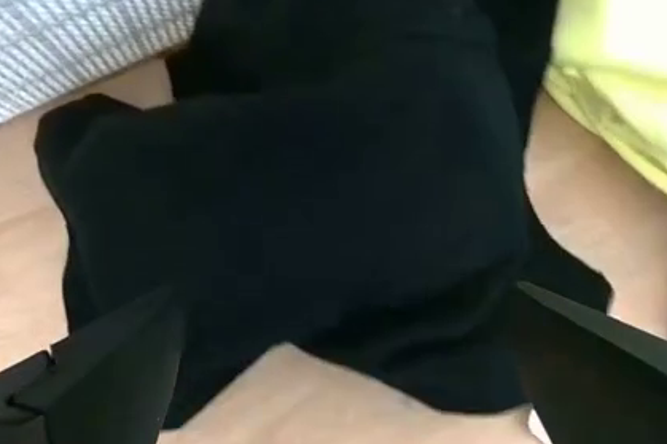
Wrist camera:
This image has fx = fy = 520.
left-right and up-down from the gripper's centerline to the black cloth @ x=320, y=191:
Left by 0.1 inches; up by 0.3 inches
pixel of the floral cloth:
No floral cloth in this image
